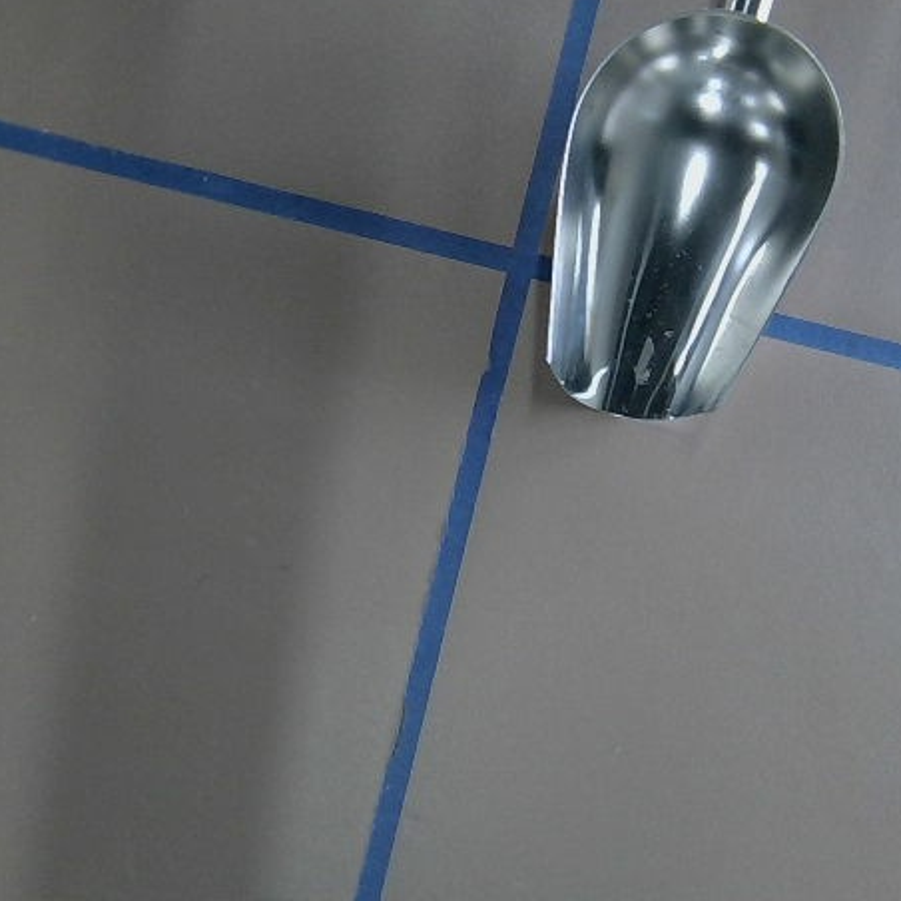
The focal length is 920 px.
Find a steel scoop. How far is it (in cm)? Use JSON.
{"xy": [702, 158], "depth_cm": 32.9}
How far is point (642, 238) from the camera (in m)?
0.335
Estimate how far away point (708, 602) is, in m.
0.369
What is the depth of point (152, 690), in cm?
35.9
